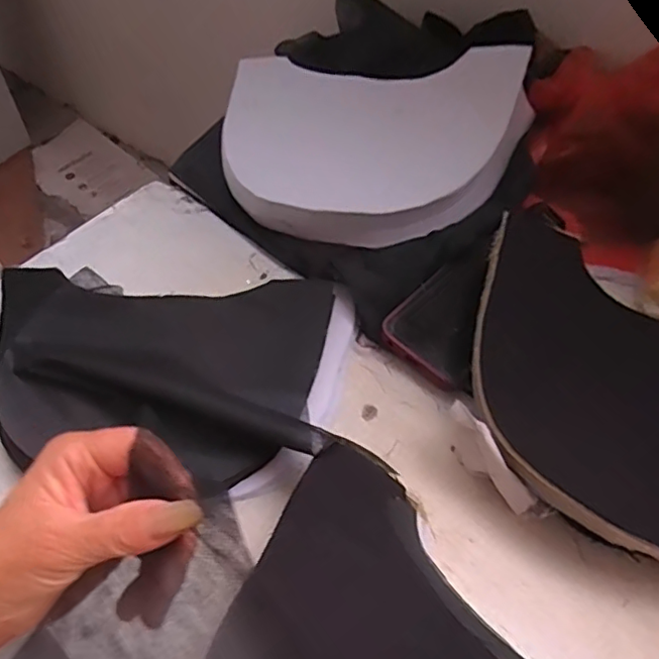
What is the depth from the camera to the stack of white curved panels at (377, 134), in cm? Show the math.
Edges: (221, 134), (533, 120)
Physical size across the view ≈ 29.0 cm
Size in pixels = √((533 − 221)² + (134 − 120)²) = 312 px
Focal length ≈ 590 px
Distance = focal length × physical size ÷ size in pixels = 590 × 29.0 ÷ 312 = 54.8 cm
